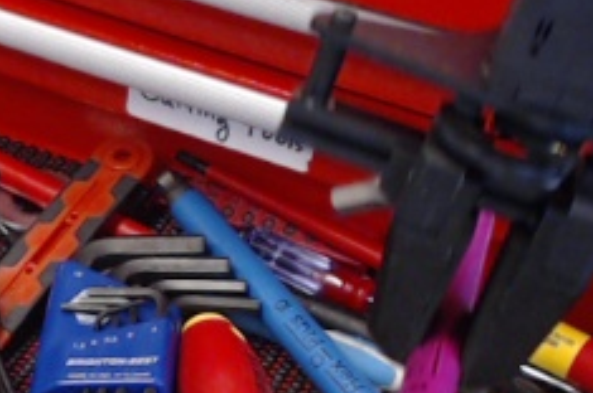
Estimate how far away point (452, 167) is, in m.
0.311
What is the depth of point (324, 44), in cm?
31.8
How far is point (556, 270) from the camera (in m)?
0.316
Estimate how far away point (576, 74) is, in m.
0.297
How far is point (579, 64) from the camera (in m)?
0.296
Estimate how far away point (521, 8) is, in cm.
29.6
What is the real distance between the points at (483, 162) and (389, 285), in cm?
3.2
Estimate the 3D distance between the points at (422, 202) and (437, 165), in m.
0.009
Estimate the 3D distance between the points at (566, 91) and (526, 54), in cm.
1.1
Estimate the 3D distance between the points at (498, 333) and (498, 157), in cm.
3.7
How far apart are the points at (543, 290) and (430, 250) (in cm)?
2.5
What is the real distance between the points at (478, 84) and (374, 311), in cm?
5.6
